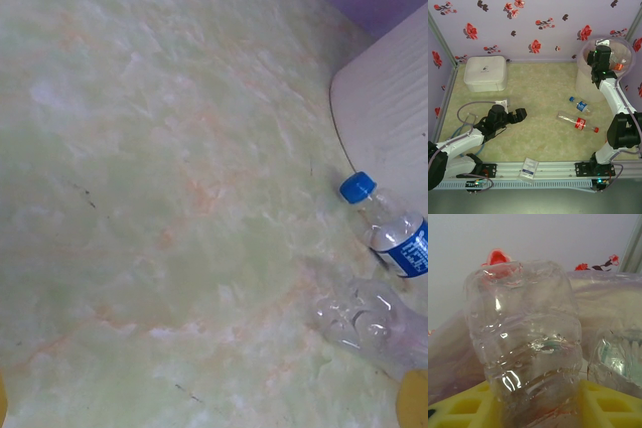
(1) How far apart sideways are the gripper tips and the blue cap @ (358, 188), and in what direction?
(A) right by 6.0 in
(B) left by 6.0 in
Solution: A
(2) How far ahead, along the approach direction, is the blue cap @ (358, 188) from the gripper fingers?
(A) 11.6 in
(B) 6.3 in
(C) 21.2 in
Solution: A
